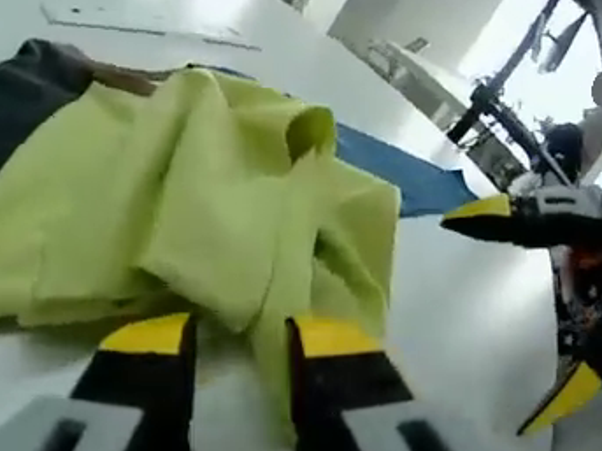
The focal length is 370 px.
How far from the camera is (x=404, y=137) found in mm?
547

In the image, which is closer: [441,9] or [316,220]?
[316,220]

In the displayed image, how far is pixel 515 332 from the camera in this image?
0.334 m

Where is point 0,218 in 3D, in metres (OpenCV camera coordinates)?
(-0.116, 0.003, 0.110)

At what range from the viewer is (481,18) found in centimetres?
389.3

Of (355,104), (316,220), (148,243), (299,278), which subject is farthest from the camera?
(355,104)

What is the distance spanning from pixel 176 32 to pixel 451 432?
0.412 meters

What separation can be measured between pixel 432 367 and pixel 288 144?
0.570ft

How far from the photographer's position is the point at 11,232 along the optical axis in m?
0.109

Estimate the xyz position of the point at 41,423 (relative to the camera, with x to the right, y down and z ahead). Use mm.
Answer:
(-50, 45, 55)

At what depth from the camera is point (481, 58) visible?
4.063m

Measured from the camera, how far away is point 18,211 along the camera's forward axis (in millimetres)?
118

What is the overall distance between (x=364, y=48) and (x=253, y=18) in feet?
15.891

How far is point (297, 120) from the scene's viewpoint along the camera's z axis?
203 millimetres

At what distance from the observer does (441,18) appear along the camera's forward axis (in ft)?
13.582

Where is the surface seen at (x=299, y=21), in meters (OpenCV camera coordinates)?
(0.009, -0.475, 0.779)

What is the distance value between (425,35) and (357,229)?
16.755 ft

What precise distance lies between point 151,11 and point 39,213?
344 mm

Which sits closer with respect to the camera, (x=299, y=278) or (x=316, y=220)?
(x=299, y=278)

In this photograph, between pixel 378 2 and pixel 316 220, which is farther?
pixel 378 2

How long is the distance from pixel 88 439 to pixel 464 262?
0.377 meters

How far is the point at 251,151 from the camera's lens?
7.04 inches

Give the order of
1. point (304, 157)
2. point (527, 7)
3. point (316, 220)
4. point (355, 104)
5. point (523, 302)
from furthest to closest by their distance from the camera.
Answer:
point (527, 7), point (355, 104), point (523, 302), point (304, 157), point (316, 220)
